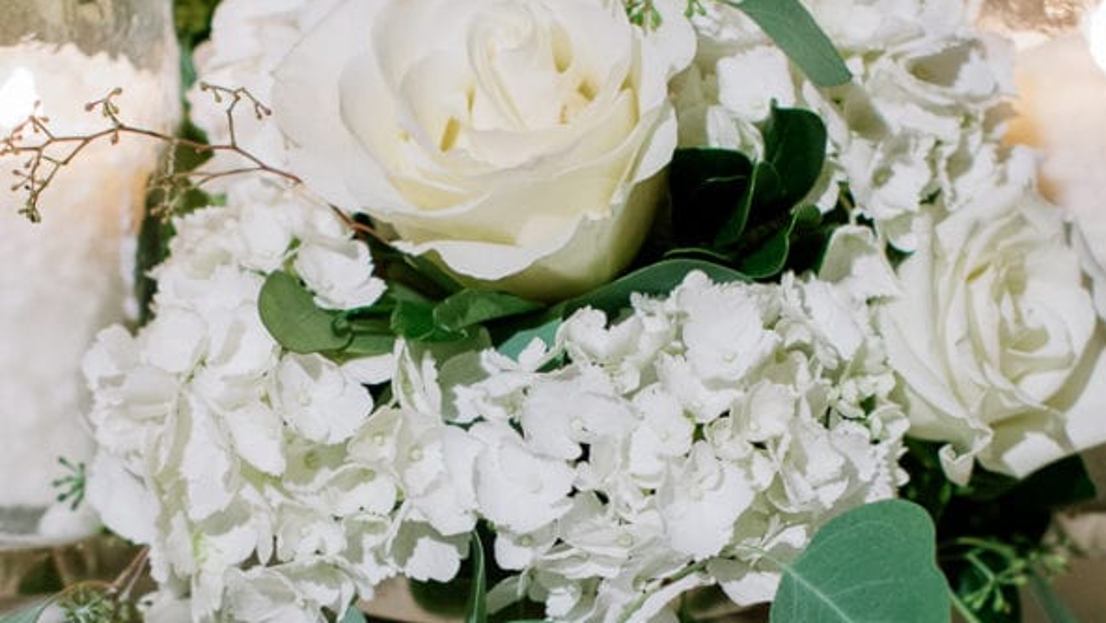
How far into the scene is the white hydrangea at column 267, row 448, counting from the camera?
Options: 326 mm | 687 mm

687 mm

If I'm looking through this camera, how far away is the white rose at column 487, row 107?
Options: 675 mm | 1413 mm | 322 mm | 2959 mm

675 mm

